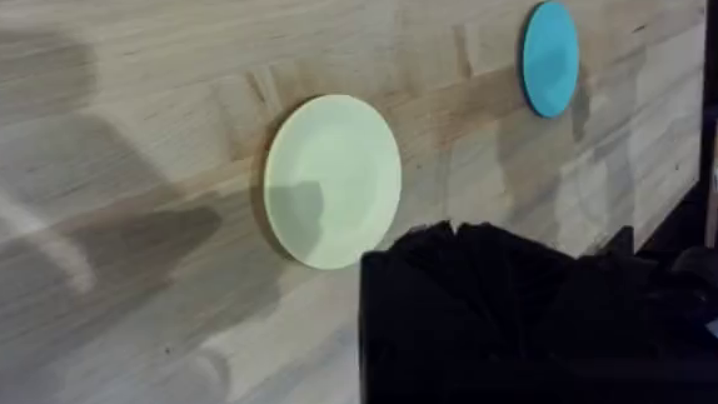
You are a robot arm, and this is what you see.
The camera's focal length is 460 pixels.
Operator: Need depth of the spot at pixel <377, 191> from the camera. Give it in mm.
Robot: 332 mm
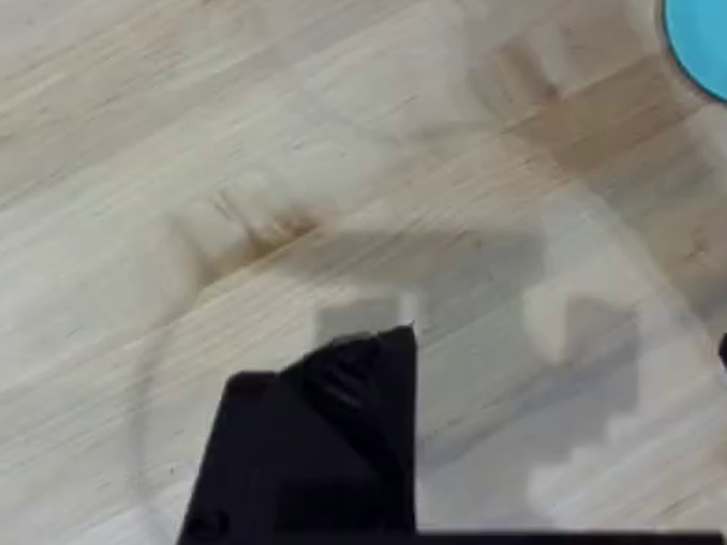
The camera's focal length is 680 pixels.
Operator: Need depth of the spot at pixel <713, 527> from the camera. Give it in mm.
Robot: 390 mm
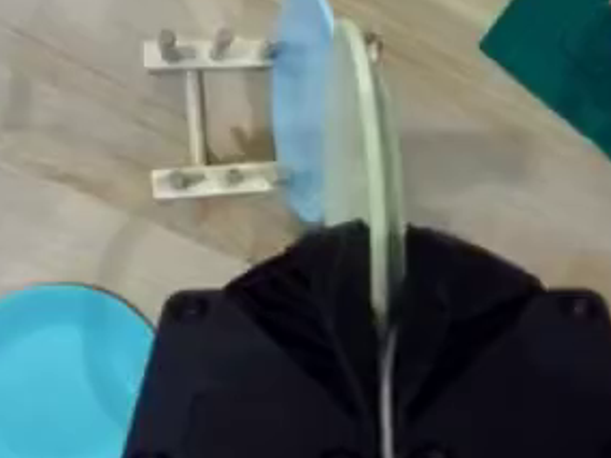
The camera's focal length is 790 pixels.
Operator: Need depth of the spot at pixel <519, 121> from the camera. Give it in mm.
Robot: 462 mm
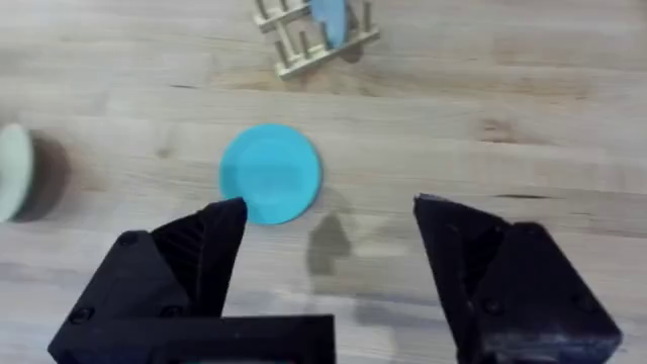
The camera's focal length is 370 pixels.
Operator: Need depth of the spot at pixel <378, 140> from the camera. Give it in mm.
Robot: 417 mm
